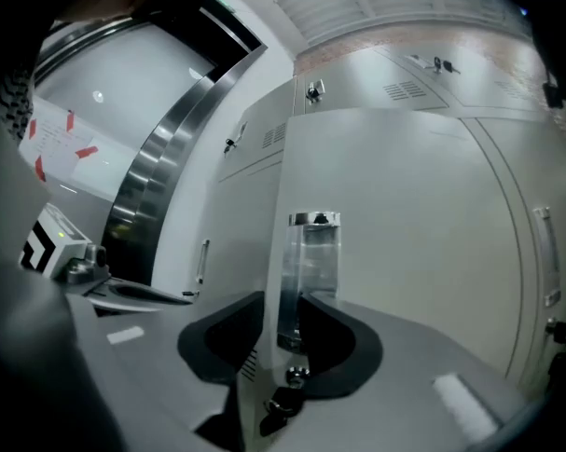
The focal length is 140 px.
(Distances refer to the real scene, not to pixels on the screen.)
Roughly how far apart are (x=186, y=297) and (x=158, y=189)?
0.934 feet

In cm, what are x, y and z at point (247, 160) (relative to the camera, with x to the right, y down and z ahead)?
(-9.0, -16.5, 33.1)

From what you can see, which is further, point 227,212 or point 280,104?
point 280,104

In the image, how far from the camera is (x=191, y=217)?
1.231ft

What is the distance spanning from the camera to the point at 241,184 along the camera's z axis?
30.6cm

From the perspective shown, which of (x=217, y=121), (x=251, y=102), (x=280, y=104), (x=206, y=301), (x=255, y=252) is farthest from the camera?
(x=251, y=102)

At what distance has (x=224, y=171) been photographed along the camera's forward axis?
0.396 m

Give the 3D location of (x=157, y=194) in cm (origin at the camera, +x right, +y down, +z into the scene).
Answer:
(-32.0, -7.9, 28.4)

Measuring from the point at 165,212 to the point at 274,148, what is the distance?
12.33 inches

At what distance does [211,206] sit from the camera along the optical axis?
1.220 feet

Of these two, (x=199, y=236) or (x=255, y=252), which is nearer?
(x=255, y=252)

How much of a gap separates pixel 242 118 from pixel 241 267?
0.597m

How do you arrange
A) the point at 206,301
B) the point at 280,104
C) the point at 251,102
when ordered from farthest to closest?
the point at 251,102, the point at 280,104, the point at 206,301

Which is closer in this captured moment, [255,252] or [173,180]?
[255,252]

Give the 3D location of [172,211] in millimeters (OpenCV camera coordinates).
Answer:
(-306, -40, 334)

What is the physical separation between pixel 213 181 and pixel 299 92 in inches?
15.17

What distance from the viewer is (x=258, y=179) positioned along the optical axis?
276 millimetres

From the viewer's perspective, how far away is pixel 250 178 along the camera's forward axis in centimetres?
29.5

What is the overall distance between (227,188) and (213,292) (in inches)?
9.68

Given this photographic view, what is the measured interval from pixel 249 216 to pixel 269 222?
56mm

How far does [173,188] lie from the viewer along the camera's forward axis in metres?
0.319

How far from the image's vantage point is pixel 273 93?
0.425 m

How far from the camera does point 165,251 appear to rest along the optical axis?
30.6cm
